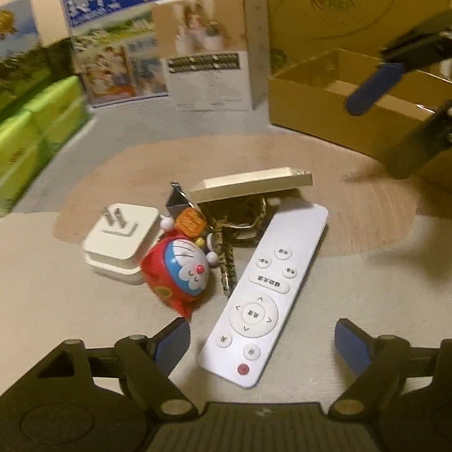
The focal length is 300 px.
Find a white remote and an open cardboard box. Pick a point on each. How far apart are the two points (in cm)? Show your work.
White remote: at (265, 293), depth ≈ 18.8 cm
Open cardboard box: at (410, 118), depth ≈ 24.0 cm
Difference in the image plane ≈ 20.9 cm
Depth difference = 24.0 − 18.8 = 5.2 cm
Distance = √(difference in the image plane² + depth difference²) = √(20.9² + 5.2²) = 21.5 cm
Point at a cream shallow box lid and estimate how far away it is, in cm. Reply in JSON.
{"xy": [251, 183], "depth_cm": 20.3}
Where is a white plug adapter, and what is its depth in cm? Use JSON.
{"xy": [122, 241], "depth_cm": 20.6}
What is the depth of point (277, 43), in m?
0.414
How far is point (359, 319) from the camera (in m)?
0.189
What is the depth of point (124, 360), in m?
0.080
